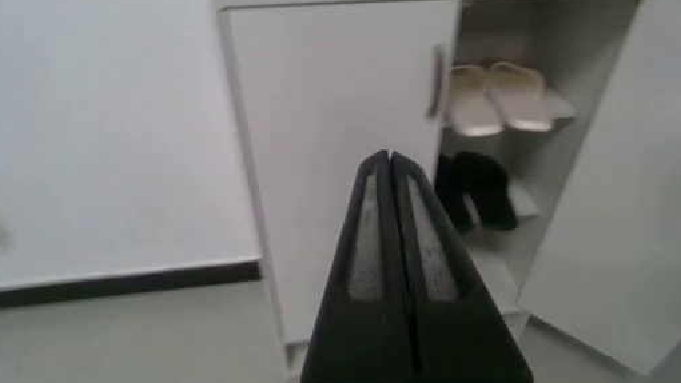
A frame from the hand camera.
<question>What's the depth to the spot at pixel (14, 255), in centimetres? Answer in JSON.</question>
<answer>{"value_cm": 81.4}</answer>
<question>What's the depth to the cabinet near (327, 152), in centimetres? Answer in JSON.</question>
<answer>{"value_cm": 46.5}</answer>
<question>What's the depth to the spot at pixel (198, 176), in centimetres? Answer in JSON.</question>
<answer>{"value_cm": 75.6}</answer>
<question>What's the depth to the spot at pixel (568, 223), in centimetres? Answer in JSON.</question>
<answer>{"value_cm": 60.3}</answer>
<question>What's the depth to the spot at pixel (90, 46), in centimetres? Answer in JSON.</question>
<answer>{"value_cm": 60.0}</answer>
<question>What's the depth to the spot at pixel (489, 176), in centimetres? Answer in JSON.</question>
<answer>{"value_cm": 70.8}</answer>
